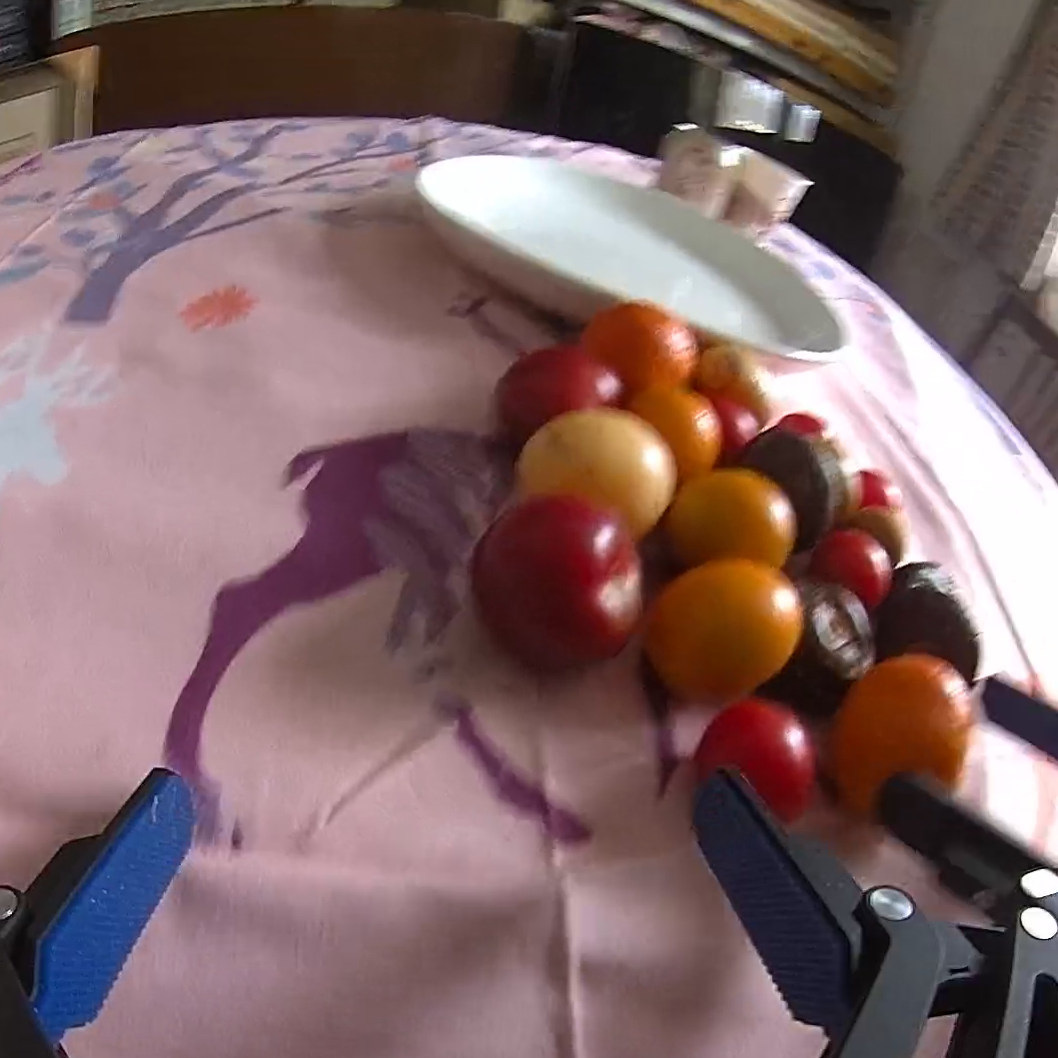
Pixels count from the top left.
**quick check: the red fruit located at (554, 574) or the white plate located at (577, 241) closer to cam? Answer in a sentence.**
Comparing the red fruit located at (554, 574) with the white plate located at (577, 241), the nearer to the camera is the red fruit.

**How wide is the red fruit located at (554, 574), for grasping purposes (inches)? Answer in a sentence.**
Side to side, the width of the red fruit located at (554, 574) is about 1.5 inches.

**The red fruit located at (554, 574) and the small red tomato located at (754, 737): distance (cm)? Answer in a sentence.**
The Euclidean distance from the red fruit located at (554, 574) to the small red tomato located at (754, 737) measures 5.8 centimeters.

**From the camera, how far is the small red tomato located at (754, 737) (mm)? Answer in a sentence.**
The estimated depth of the small red tomato located at (754, 737) from the camera is 122 millimeters.

